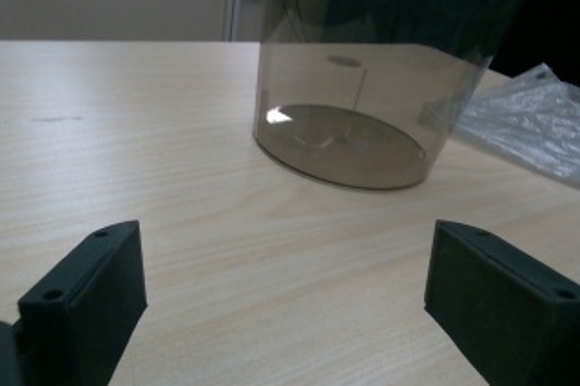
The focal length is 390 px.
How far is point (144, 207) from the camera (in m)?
0.222
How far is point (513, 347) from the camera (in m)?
0.073
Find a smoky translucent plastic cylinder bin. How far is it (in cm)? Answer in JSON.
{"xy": [374, 64], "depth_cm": 21.6}
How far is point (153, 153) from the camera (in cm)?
27.0
